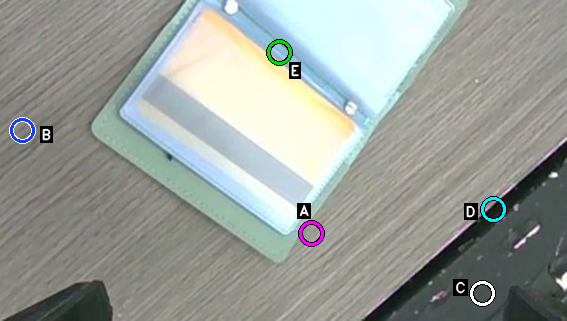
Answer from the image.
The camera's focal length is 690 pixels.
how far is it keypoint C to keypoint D approx. 45 millimeters
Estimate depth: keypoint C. approx. 353 millimeters
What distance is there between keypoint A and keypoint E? approx. 86 millimeters
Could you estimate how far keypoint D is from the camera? approx. 357 millimeters
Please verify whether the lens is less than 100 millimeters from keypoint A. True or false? false
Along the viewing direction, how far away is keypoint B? approx. 292 millimeters
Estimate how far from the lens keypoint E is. approx. 309 millimeters
